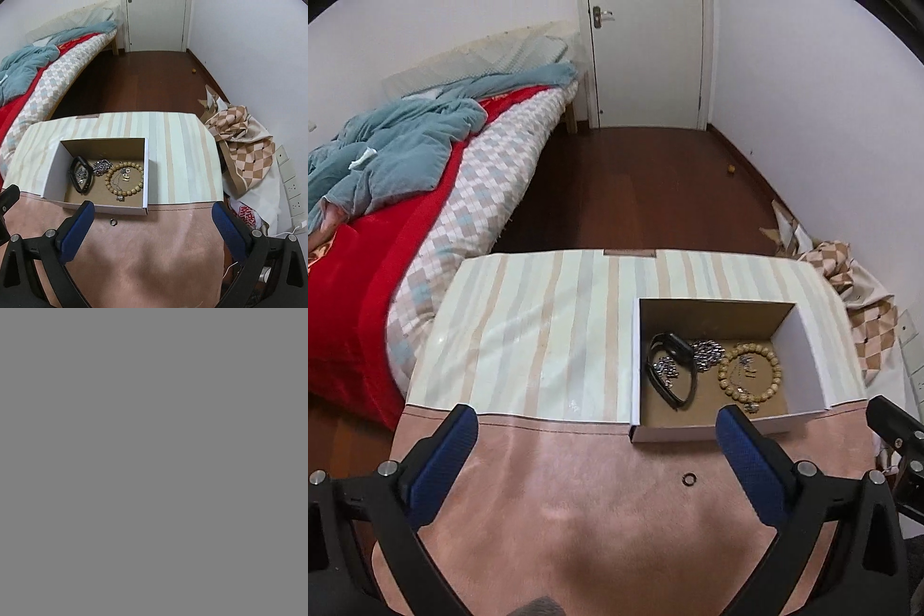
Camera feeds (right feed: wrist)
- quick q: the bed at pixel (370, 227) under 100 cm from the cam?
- yes
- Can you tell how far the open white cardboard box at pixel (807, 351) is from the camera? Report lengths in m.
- Estimated at 0.24 m.
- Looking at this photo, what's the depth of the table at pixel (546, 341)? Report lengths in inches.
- About 13 in.
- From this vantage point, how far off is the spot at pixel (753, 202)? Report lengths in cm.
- About 131 cm from the camera.
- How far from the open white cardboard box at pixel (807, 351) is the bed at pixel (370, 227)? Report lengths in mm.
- Around 722 mm, point to point.
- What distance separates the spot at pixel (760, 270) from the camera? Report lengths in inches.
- Roughly 15 in.
